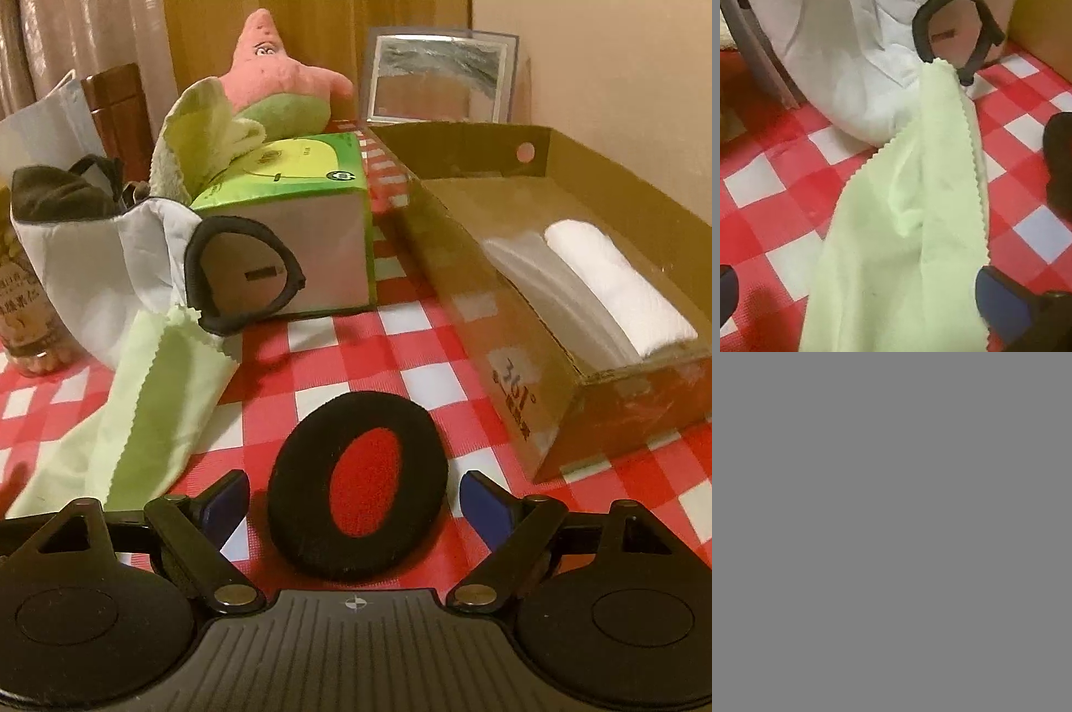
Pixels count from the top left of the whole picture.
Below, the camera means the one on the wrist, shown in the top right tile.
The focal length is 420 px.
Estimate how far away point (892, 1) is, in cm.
21.6
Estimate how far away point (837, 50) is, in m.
0.194
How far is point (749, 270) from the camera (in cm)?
18.5
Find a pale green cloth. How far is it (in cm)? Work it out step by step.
Pixel: (914, 241)
Opposite edges: (833, 216), (988, 231)
Apparent size = √((988 - 833)² + (231 - 216)²) = 156 px
Real size ≈ 7.0 cm
Distance = focal length × real size / apparent size = 420 × 7.0 / 156 = 18.8 cm
